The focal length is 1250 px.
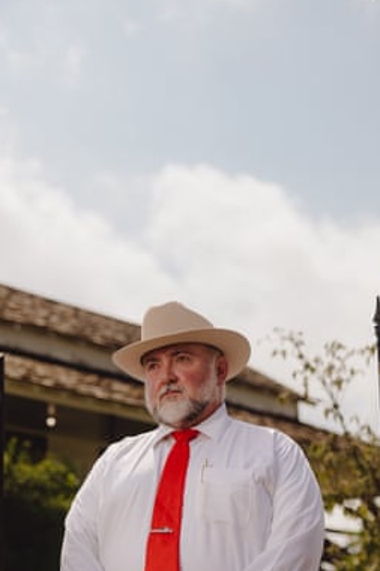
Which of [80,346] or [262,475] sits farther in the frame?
[80,346]

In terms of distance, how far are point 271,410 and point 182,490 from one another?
1686 centimetres

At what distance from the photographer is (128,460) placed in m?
4.38

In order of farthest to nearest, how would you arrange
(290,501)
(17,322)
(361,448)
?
(17,322) → (361,448) → (290,501)

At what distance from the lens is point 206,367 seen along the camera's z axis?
4.39 metres

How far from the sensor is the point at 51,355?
16878 mm

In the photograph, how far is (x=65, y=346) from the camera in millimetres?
17160

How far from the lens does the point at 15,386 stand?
14230 mm

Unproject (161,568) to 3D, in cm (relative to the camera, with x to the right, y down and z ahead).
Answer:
(-9, 90, 400)

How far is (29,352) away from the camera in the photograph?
16515 mm

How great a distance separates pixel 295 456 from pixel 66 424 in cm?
1317

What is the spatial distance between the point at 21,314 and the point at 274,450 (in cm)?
1311

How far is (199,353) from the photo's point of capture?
14.4ft

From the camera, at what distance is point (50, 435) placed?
1717 centimetres

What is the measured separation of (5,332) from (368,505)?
759 cm

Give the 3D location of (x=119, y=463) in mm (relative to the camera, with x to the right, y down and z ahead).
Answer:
(-247, 623, 4389)

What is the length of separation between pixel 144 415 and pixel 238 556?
1195 centimetres

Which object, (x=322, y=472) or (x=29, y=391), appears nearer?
(x=322, y=472)

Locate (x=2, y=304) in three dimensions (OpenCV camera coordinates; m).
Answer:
(-2.60, 0.26, 17.33)

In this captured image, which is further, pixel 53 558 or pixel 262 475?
pixel 53 558

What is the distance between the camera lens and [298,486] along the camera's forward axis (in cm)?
404

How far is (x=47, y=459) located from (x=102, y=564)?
442 inches

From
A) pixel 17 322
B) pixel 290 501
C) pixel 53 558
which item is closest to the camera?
pixel 290 501
